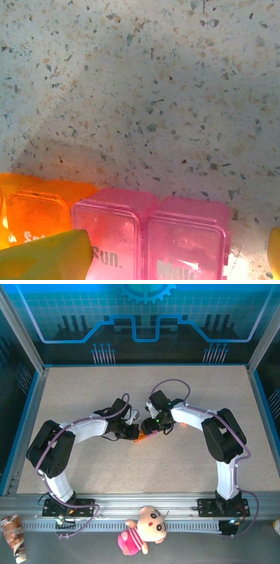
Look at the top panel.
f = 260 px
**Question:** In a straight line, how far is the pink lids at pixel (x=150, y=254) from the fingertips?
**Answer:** The gap between the jaw tips and the pink lids at pixel (x=150, y=254) is about 0.011 m.

